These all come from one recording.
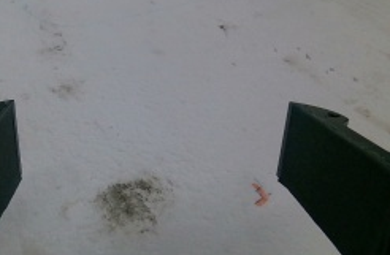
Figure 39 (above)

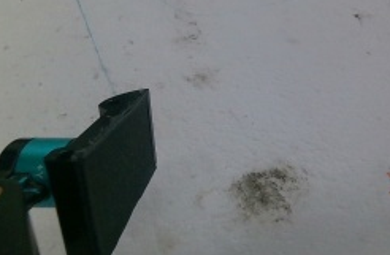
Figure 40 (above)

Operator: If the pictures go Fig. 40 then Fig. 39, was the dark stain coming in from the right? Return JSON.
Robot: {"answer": "yes"}
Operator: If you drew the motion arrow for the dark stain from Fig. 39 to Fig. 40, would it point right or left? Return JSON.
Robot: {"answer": "right"}
